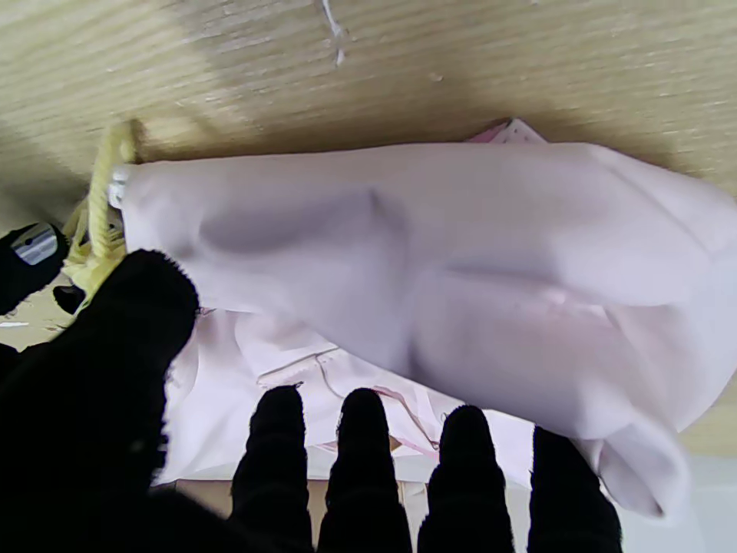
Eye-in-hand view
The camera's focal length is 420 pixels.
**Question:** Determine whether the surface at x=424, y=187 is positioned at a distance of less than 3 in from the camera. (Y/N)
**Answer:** N.

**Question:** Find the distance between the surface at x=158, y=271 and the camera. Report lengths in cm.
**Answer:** 8.2 cm.

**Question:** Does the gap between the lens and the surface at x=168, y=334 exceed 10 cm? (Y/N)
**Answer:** N.

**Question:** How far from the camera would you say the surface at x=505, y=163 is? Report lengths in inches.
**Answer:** 4.3 in.

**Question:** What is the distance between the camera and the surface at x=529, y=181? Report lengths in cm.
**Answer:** 10.7 cm.

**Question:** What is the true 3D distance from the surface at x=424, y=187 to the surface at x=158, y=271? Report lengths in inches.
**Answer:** 2.6 in.

